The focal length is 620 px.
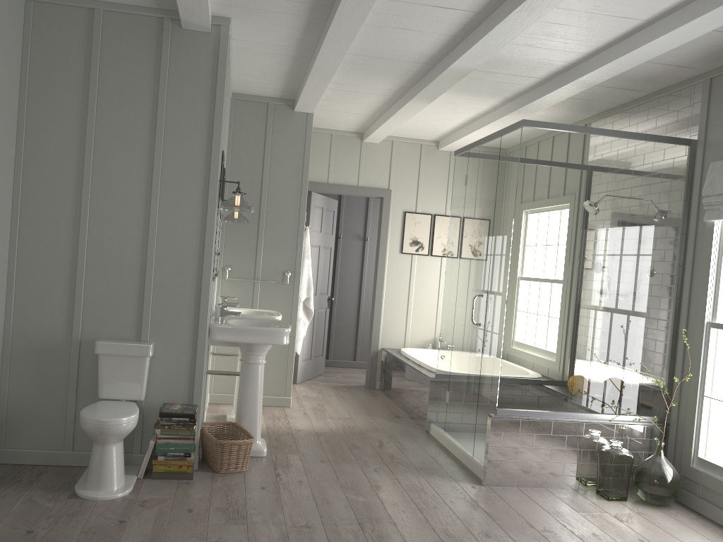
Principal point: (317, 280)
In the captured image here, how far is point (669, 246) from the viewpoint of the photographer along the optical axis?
415cm

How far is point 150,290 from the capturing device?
3.79m

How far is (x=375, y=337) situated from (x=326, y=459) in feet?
8.80

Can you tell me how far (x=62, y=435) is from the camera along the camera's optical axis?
376 centimetres

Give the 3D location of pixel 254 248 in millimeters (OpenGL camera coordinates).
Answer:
(-570, 295, -5627)

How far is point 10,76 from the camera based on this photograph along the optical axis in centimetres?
350

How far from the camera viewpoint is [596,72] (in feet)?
12.9

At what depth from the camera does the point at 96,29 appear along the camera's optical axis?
145 inches

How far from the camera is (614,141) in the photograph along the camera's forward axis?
13.4ft

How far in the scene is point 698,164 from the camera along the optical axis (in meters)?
4.06

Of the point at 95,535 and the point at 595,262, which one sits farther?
the point at 595,262

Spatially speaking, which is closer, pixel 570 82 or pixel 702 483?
pixel 702 483

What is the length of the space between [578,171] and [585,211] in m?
0.26

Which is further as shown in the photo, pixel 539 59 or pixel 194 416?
pixel 539 59

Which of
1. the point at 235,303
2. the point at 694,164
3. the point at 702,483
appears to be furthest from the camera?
the point at 235,303

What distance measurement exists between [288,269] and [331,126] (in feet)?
5.95

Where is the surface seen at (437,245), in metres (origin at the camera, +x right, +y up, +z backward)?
(1.32, 0.39, -6.90)

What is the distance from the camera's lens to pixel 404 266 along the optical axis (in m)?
6.88

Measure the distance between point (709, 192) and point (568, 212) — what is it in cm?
84

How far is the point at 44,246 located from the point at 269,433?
85.2 inches

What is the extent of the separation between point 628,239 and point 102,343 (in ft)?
11.1

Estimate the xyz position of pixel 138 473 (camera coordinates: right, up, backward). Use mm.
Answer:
(-1066, -1145, -3711)

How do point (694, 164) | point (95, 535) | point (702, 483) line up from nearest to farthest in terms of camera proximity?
point (95, 535) < point (702, 483) < point (694, 164)
